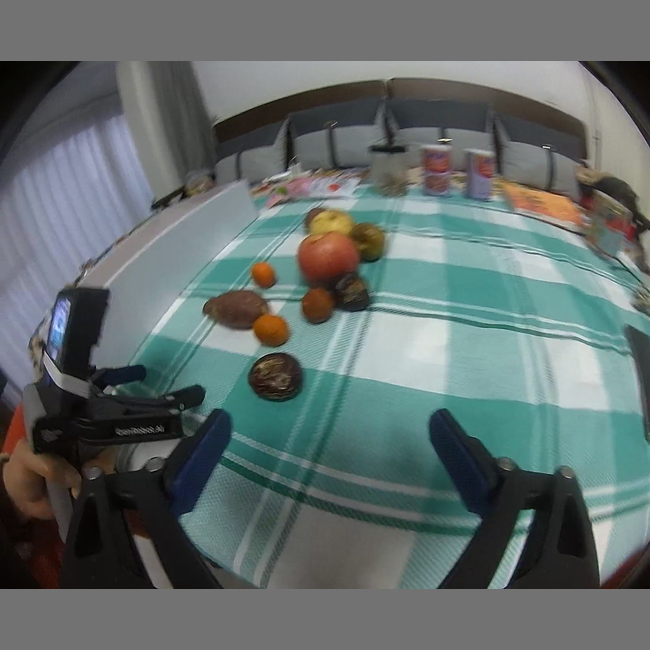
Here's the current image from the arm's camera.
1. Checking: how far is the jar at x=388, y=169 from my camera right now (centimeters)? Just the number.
43.3
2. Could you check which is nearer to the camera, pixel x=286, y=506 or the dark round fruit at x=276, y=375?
pixel x=286, y=506
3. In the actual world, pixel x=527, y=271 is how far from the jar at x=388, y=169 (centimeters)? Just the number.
36.2
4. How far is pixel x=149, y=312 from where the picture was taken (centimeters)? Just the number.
29.0
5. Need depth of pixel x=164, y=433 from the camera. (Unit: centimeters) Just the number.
13.6
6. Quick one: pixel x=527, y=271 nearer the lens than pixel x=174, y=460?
No.
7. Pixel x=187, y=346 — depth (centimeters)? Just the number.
25.5
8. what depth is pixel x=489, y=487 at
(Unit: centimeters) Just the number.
5.5
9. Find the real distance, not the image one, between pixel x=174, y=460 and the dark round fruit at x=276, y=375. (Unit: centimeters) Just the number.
11.5
